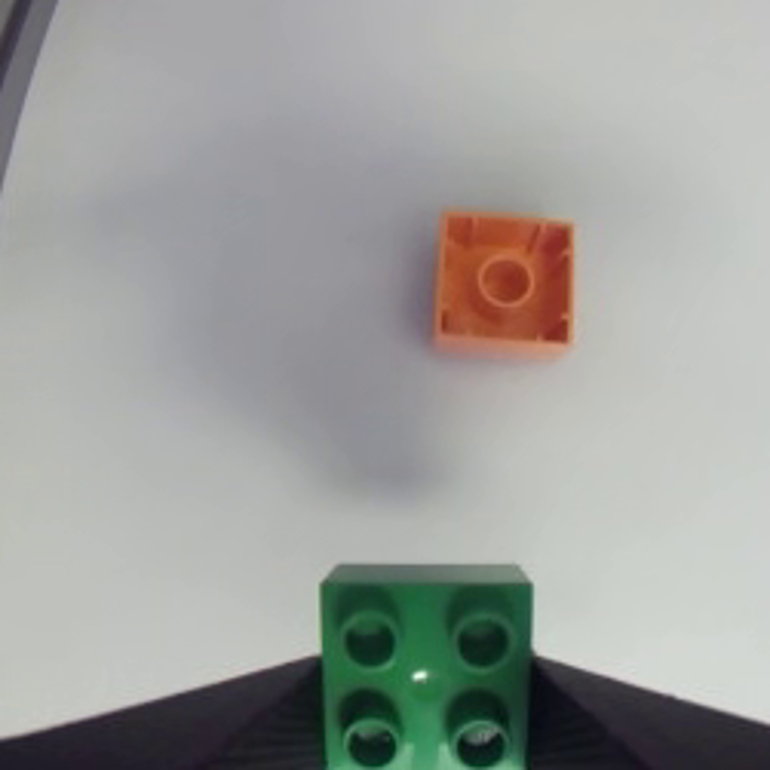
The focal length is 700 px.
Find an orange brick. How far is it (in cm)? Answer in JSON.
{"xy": [501, 286], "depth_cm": 15.8}
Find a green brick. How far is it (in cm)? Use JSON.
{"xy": [424, 670], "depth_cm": 9.7}
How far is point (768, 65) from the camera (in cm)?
18.1
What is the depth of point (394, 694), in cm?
9.6
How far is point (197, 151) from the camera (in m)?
0.176
